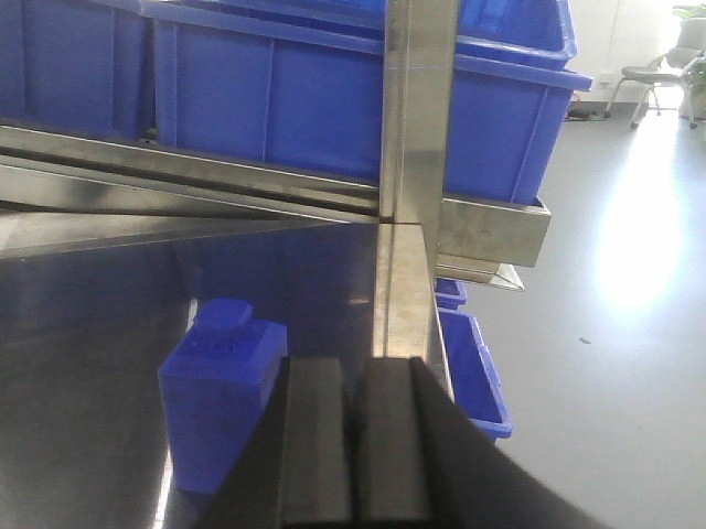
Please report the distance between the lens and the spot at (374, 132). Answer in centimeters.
About 59.0 cm from the camera.
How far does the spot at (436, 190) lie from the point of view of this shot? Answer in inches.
21.1 in.
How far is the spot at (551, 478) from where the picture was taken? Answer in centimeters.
I'd say 126.3 cm.
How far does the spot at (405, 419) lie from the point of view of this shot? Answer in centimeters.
Maybe 9.5 cm.
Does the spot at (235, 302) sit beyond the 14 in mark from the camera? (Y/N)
N
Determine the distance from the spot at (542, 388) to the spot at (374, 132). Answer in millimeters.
Roughly 1193 mm.
